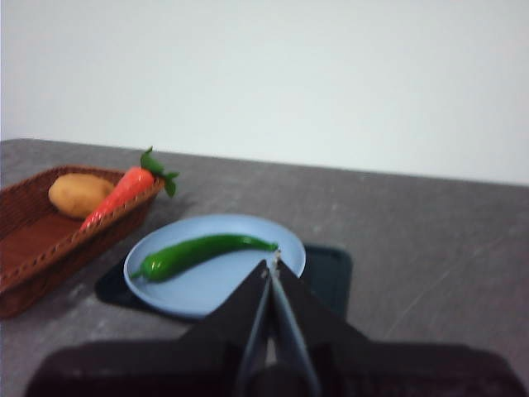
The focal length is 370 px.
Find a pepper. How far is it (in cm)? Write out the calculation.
Pixel: (168, 262)
Opposite edges: (138, 270), (257, 238)
Size in pixels = √((257 − 138)² + (270 − 238)²) = 123 px
Real size ≈ 14.5 cm
Depth = focal length × real size ÷ size in pixels = 370 × 14.5 ÷ 123 = 43.6 cm
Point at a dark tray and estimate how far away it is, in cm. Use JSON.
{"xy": [327, 272], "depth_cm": 43.2}
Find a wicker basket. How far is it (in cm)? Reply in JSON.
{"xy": [45, 260], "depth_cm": 35.3}
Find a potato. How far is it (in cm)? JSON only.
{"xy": [76, 193], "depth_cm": 49.9}
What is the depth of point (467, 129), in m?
0.670
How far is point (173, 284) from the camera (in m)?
0.405
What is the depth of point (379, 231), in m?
0.526
